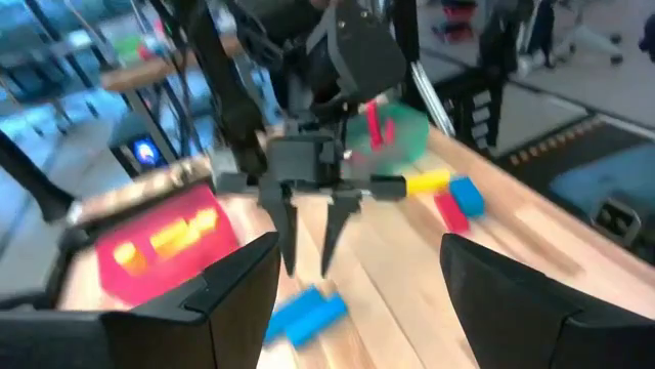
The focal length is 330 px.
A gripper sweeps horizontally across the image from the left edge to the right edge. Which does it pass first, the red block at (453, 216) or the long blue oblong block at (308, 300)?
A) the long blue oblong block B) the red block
A
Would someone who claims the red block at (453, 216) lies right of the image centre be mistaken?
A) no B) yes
A
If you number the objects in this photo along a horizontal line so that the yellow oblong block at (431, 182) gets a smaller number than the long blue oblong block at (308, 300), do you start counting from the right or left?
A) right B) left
A
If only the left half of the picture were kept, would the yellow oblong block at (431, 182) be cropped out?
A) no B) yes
B
